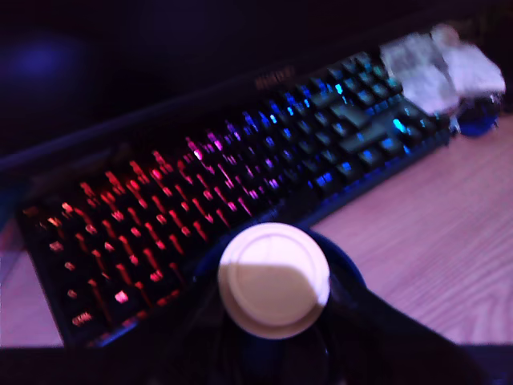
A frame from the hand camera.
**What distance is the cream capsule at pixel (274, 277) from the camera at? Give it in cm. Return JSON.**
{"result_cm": 11.5}

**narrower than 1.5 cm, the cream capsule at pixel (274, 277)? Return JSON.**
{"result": false}

